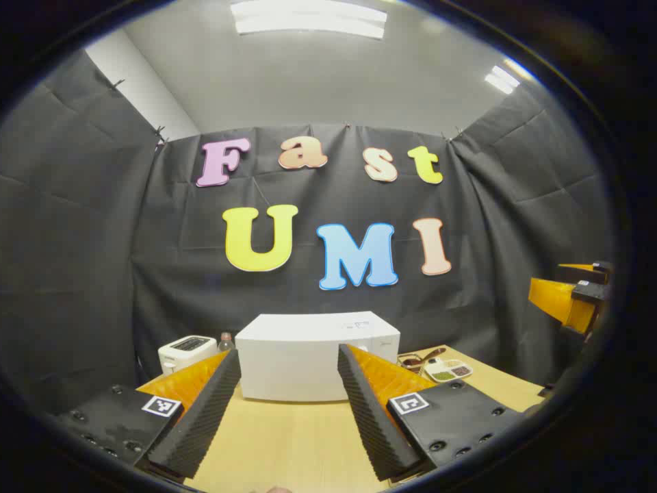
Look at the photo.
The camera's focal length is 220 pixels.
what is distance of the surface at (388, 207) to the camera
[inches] 41in.
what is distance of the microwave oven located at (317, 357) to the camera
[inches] 19in.
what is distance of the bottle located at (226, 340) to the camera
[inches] 23in.
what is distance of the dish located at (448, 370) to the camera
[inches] 23in.
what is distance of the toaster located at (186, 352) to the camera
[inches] 19in.
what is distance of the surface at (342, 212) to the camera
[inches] 40in.
